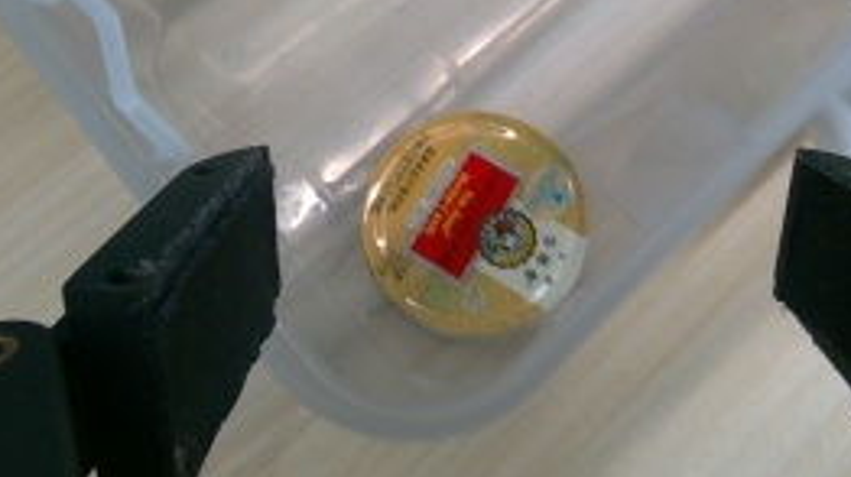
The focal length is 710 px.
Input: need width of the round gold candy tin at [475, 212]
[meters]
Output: 0.067 m.
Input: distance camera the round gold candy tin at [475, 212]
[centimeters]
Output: 21.6 cm.
